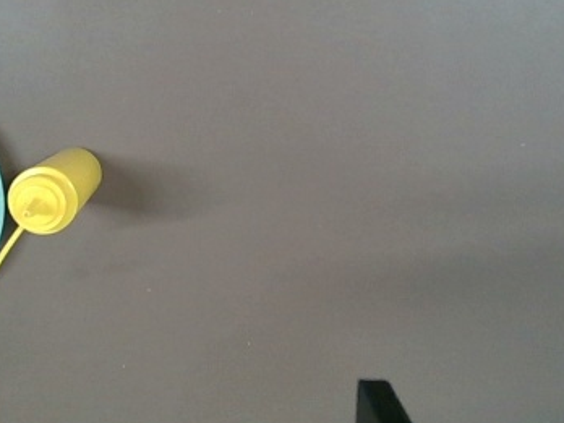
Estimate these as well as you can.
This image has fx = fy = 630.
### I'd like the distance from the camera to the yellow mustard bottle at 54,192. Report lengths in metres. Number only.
0.42

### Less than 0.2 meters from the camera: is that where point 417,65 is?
no

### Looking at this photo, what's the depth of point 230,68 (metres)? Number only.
0.55

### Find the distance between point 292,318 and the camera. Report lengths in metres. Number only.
0.61

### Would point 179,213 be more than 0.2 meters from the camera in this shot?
yes

